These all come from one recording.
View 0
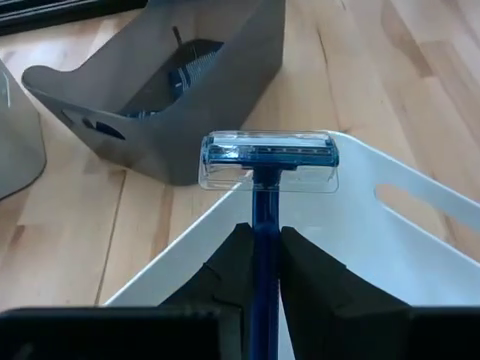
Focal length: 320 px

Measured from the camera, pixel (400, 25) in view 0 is 0.320 m away.
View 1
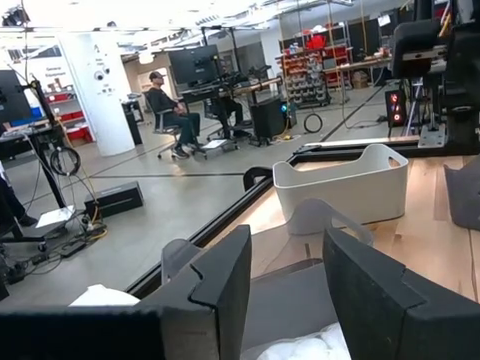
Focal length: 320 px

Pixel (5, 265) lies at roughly 2.495 m from the camera.
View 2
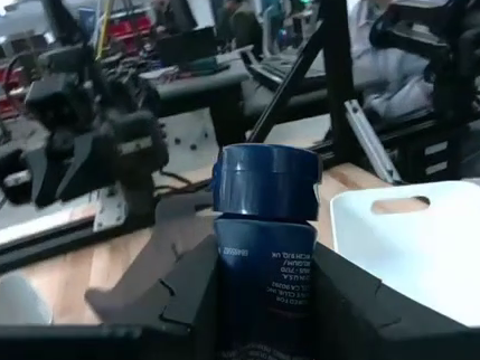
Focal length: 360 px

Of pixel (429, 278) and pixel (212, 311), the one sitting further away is pixel (429, 278).
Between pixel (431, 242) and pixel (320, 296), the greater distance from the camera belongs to pixel (431, 242).
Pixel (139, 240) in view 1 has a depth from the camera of 2.435 m.
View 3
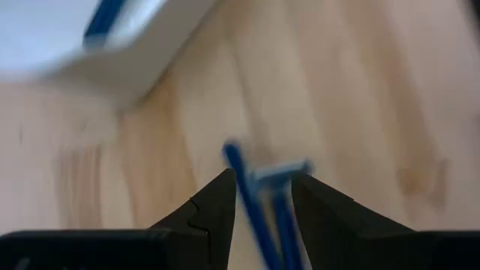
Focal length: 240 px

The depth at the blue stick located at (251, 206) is 0.150 m.
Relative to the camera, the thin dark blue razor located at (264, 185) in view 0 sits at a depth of 0.094 m.
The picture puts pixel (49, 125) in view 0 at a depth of 0.322 m.
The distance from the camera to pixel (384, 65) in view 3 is 0.175 m.
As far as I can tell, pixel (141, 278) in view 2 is 0.391 m from the camera.
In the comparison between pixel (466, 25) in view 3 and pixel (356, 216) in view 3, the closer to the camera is pixel (356, 216) in view 3.
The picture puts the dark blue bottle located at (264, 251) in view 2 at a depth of 0.086 m.
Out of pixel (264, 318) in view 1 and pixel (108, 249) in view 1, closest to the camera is pixel (264, 318) in view 1.
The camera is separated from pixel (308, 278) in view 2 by 0.088 m.
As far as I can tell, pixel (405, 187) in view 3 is 0.165 m from the camera.
